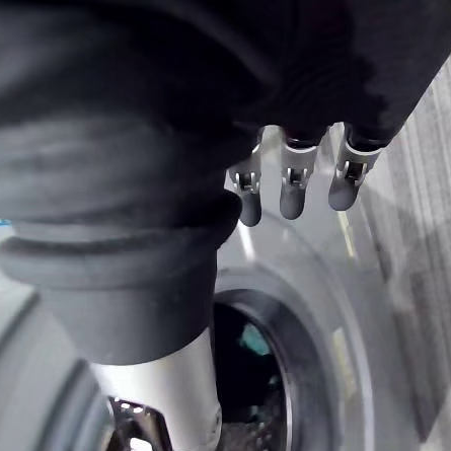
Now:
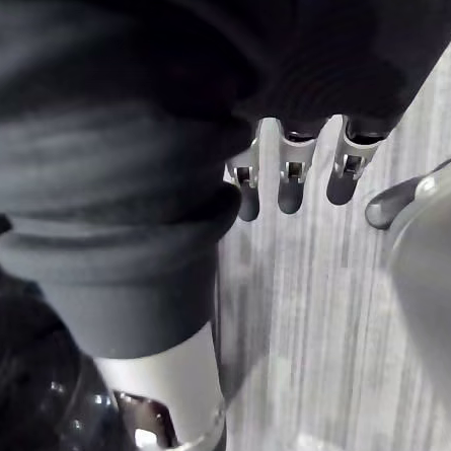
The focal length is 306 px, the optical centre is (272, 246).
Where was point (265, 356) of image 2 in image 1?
out of view
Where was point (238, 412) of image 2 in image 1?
out of view
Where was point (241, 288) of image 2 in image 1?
[418, 271]
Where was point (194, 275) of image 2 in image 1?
on the gripper
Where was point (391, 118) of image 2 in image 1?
on the gripper
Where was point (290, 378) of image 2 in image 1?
out of view
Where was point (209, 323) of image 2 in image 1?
on the gripper
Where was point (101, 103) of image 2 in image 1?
on the gripper
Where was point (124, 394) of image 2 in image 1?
on the gripper
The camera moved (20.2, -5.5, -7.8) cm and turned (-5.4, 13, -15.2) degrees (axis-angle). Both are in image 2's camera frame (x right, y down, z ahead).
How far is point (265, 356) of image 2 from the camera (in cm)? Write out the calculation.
In image 1: out of view, so can't triangulate
Depth by eye ~ 72.6 cm
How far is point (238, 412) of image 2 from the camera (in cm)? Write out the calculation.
In image 1: out of view, so can't triangulate
Depth by eye ~ 77.9 cm
